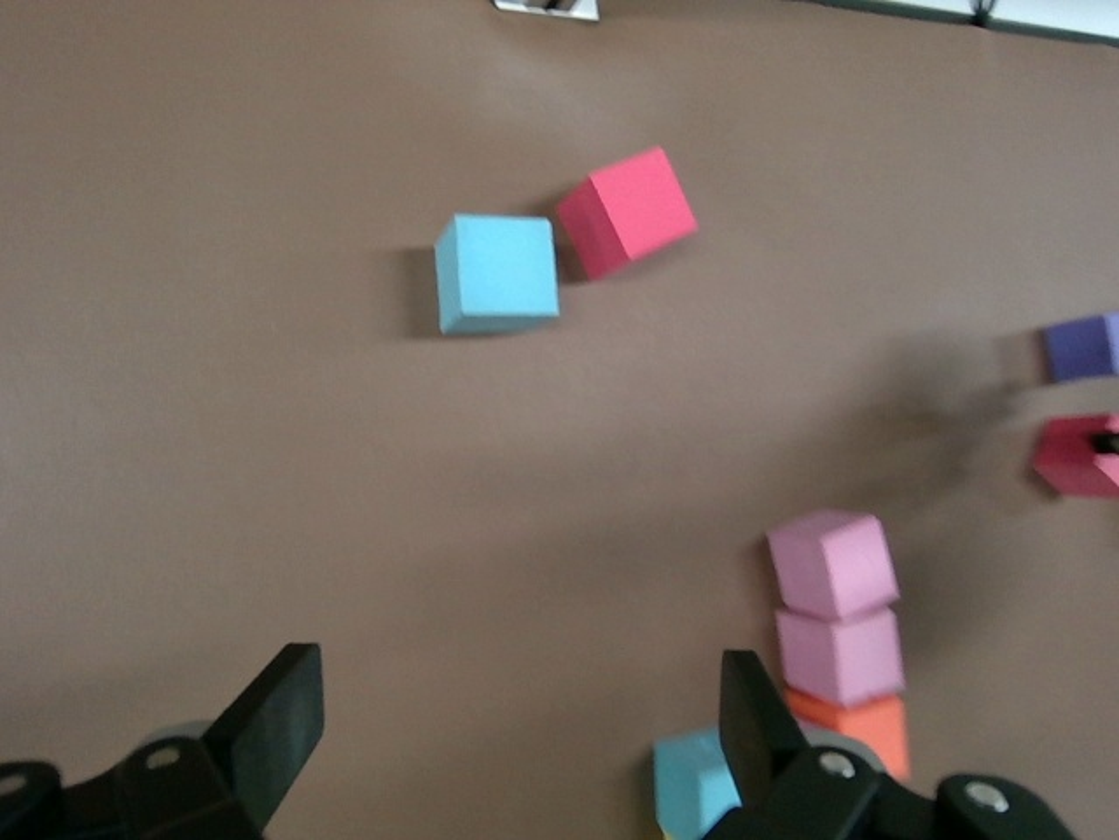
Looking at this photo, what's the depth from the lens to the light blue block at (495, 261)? 40.5 cm
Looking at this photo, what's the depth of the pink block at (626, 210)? 44.1 cm
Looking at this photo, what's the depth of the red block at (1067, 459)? 65.1 cm
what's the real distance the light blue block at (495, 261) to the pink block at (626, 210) 9.9 cm
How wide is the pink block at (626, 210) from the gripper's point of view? 8.1 cm
